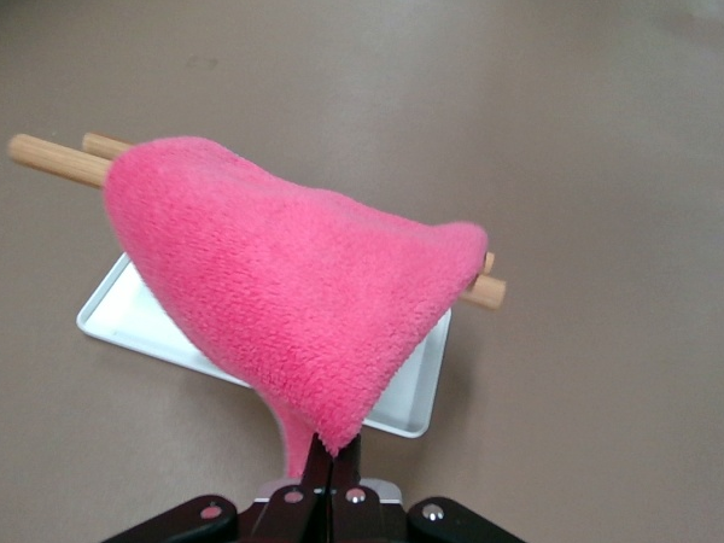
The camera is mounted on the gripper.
**Under 210 mm from the camera, the white tray seen at 118,319?**
nope

**Guess how far the point at 698,74 is from the lens. Answer in a sentence.**
The camera sees the point at 698,74 at a depth of 599 mm.

**Which one is deeper in the image, the cloth seen at 288,278 or the sticks seen at 47,156? Answer in a sentence.**
Of the sticks seen at 47,156 and the cloth seen at 288,278, the one sitting further away is the sticks.

**What distance is the point at 597,7 from the camera at? Answer in a sentence.**
The camera is separated from the point at 597,7 by 674 mm.

**I want to know how far the point at 336,187 is from the camera. Answer in a sentence.**
Seen from the camera, the point at 336,187 lies at a depth of 405 mm.

